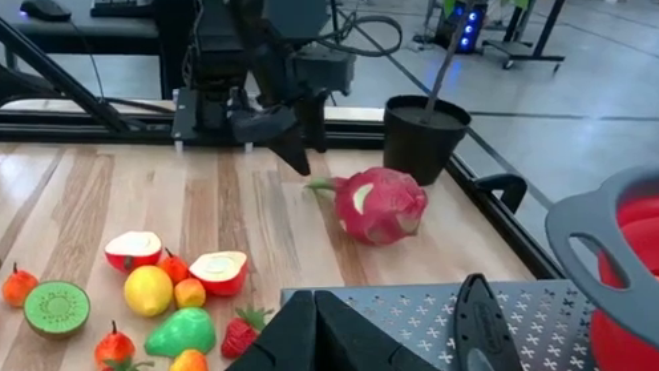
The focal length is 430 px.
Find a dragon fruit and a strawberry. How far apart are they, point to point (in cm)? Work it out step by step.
Dragon fruit: at (380, 197), depth ≈ 45.3 cm
Strawberry: at (247, 325), depth ≈ 37.3 cm
Gap across the image ≈ 17.9 cm
Depth gap = 45.3 - 37.3 = 8.0 cm
Distance = sqrt(gap across the image^2 + depth gap^2) = sqrt(17.9^2 + 8.0^2) = 19.6 cm
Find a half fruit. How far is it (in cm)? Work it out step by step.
Location: (221, 267)
Edges: (190, 273), (246, 273)
Size in pixels = 246 - 190 = 56 px
Actual size ≈ 5.4 cm
Depth = focal length * actual size / size in pixels = 430 * 5.4 / 56 = 41.5 cm
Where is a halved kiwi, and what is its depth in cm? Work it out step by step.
Location: (57, 299)
Edges: (57, 281), (57, 338)
Size in pixels = 338 - 281 = 57 px
Actual size ≈ 5.0 cm
Depth = focal length * actual size / size in pixels = 430 * 5.0 / 57 = 37.7 cm
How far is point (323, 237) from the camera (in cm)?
51.9
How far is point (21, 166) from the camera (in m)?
0.586
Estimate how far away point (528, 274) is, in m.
0.497
